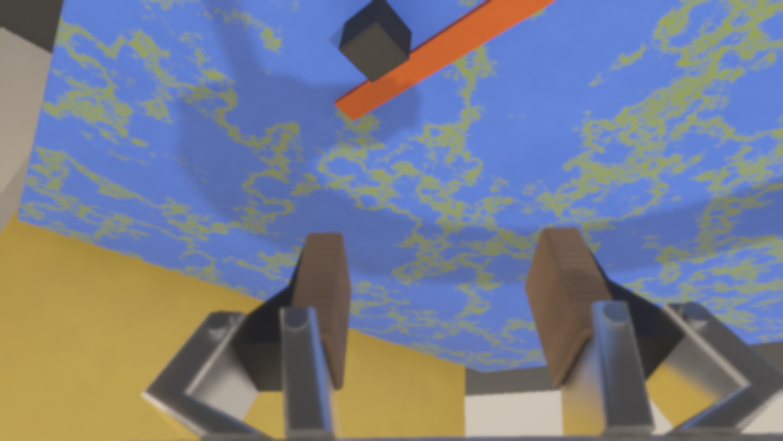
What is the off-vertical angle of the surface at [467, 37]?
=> 90 deg
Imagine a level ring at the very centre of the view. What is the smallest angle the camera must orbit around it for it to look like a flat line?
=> 31 deg
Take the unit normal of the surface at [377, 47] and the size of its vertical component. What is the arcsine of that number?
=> 90 deg
